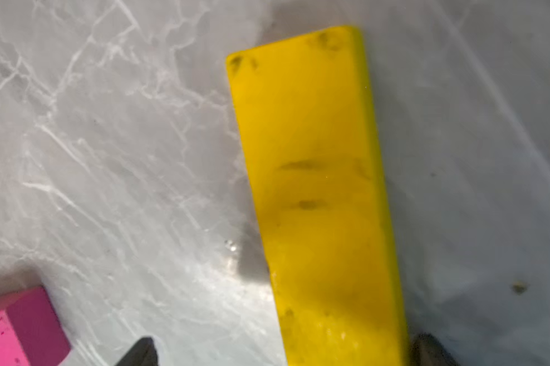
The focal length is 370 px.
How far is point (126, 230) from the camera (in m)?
0.12
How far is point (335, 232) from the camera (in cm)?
8.3
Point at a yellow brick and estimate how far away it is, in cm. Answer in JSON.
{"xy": [320, 224], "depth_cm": 8.4}
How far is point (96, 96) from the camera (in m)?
0.12
